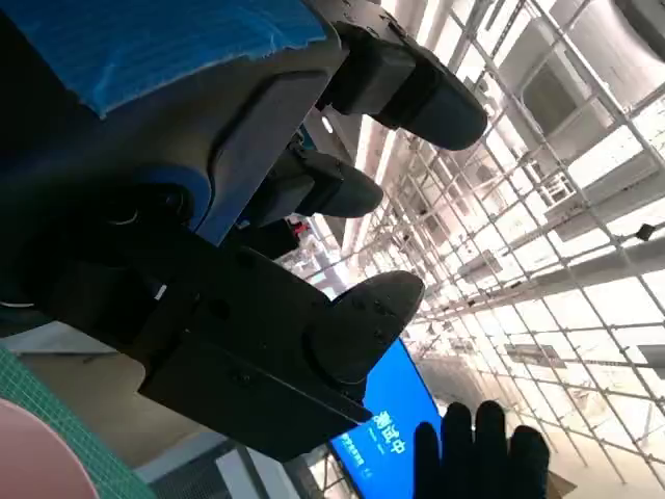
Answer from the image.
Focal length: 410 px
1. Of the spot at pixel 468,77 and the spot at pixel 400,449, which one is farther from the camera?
the spot at pixel 468,77
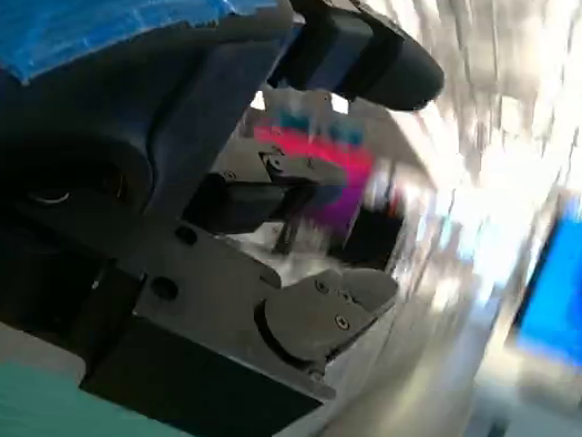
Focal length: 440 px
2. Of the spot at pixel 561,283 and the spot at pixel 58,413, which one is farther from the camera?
the spot at pixel 561,283
